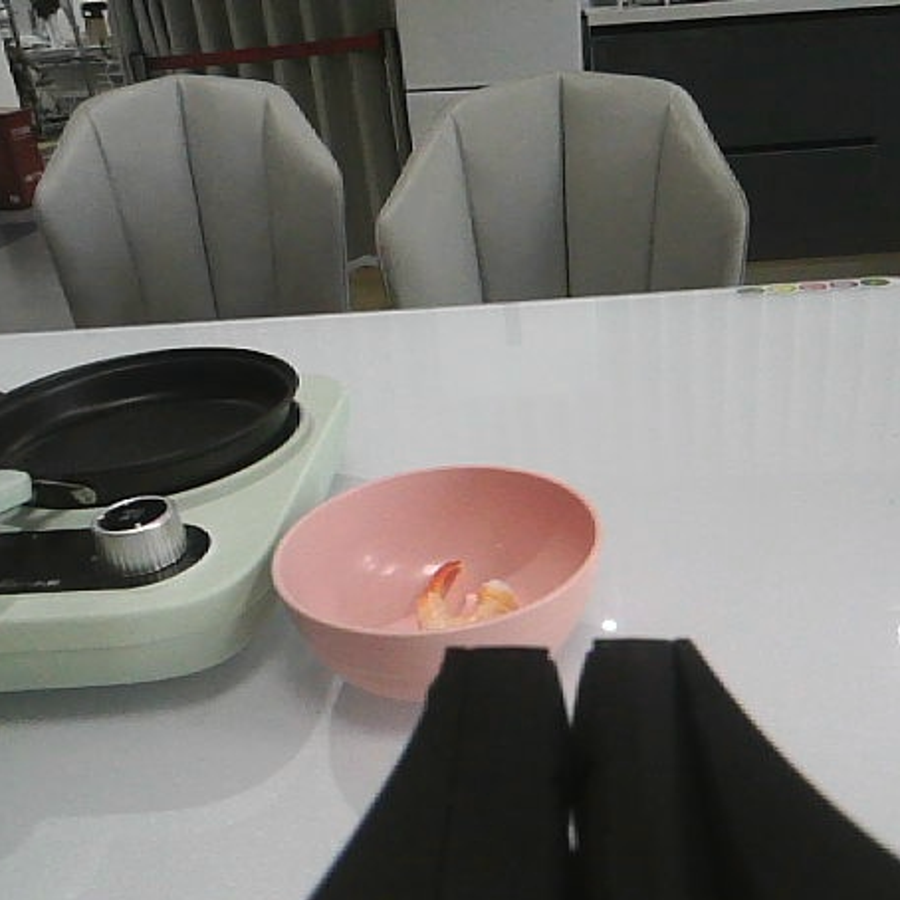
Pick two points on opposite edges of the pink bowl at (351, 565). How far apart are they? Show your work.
Real size ~ 12.6 cm
Edges: (297, 625), (596, 518)
Apparent size = sqrt((596 - 297)**2 + (625 - 518)**2) = 318 px
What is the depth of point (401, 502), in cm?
44.8
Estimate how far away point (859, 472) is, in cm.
55.5
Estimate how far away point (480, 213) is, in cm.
131.0
